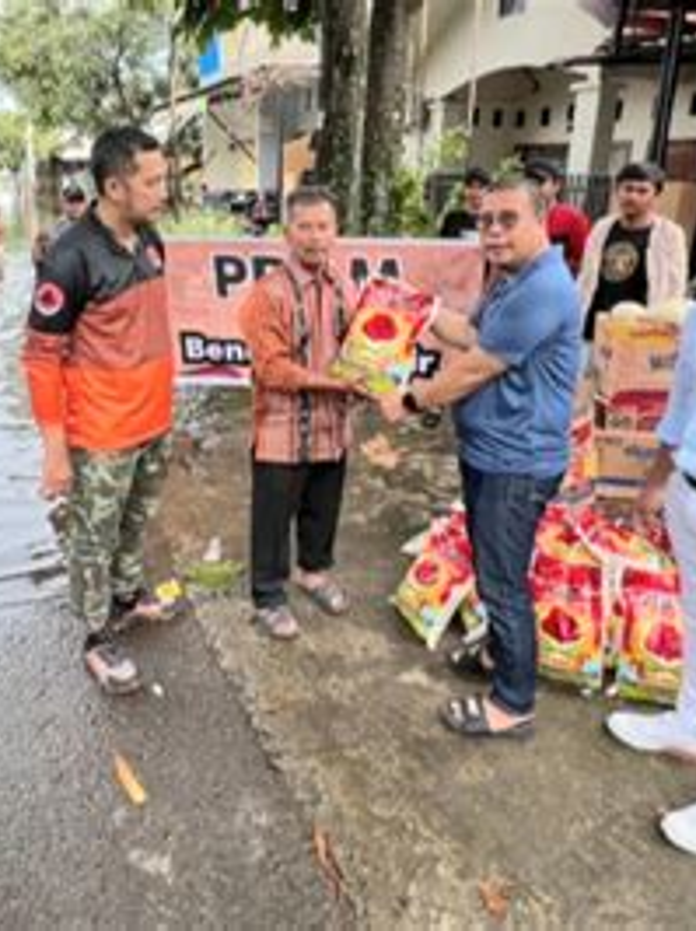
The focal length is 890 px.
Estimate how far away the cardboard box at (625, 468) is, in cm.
381.2
